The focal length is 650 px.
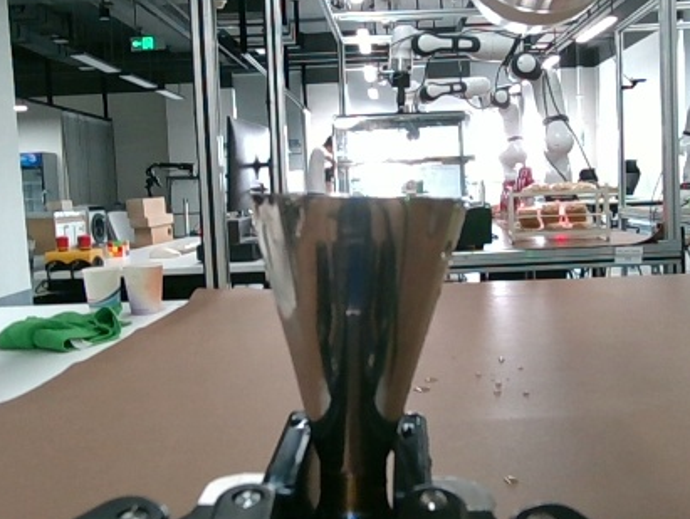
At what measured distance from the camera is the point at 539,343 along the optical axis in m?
0.79

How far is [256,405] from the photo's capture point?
0.63m

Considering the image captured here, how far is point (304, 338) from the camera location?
13.6cm

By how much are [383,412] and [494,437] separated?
404 mm

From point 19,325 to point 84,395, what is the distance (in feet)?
1.20

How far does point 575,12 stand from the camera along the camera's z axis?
285 millimetres

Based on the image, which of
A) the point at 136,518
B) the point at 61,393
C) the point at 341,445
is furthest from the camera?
the point at 61,393

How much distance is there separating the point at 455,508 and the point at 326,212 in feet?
0.20

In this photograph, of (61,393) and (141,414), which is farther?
(61,393)

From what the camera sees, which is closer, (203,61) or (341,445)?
(341,445)

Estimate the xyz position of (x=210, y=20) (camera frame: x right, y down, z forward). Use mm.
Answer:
(-260, -464, 1265)

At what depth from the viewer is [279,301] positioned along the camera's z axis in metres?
0.14

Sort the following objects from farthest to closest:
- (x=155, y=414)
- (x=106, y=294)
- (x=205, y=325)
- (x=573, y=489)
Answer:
(x=106, y=294)
(x=205, y=325)
(x=155, y=414)
(x=573, y=489)

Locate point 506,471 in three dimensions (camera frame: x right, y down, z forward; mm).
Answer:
(112, 147, 451)

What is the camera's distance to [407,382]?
5.57 inches

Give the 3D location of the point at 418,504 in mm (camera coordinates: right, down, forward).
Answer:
(14, 45, 121)

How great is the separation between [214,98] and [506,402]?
3.004ft

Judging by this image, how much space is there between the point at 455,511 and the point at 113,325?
3.246 ft

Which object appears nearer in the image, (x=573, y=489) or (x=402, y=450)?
(x=402, y=450)

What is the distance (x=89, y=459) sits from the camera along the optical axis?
1.731 feet

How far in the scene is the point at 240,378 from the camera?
28.45 inches

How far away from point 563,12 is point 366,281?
0.704 ft

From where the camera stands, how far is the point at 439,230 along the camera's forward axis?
13.1 cm
